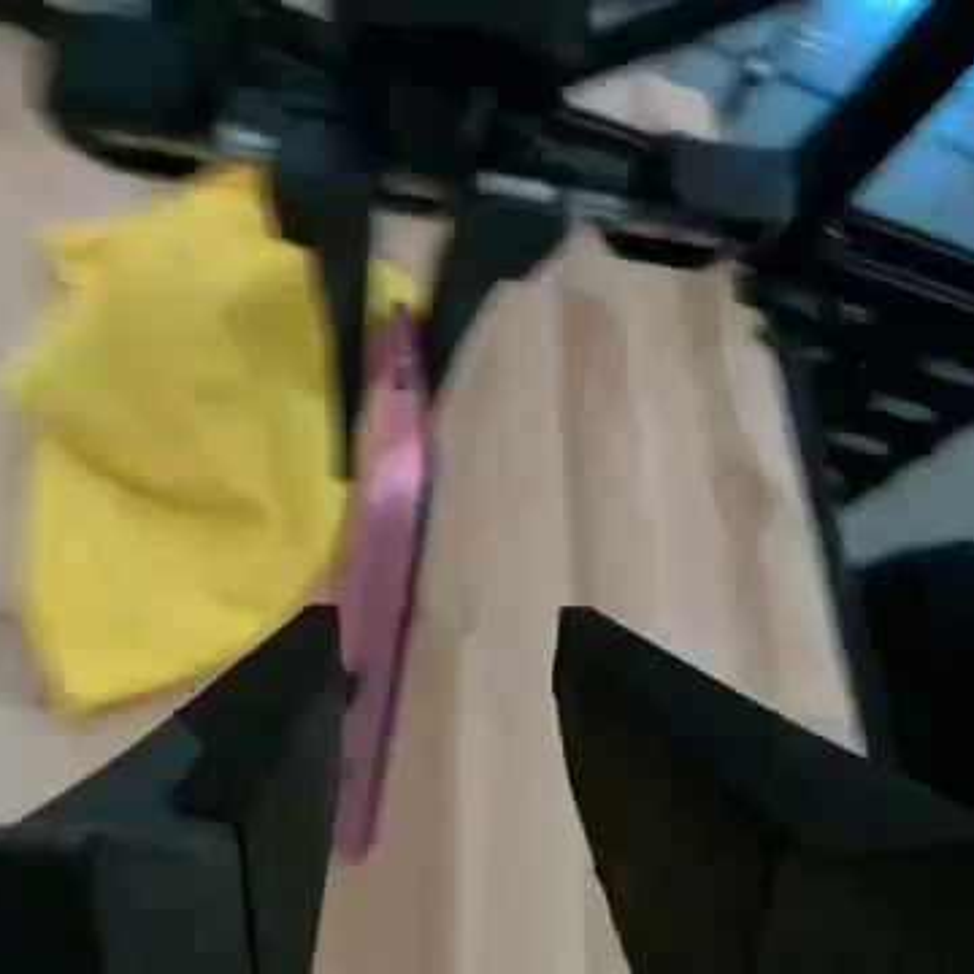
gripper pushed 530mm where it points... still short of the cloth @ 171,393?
no
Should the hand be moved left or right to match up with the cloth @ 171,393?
Should be left.
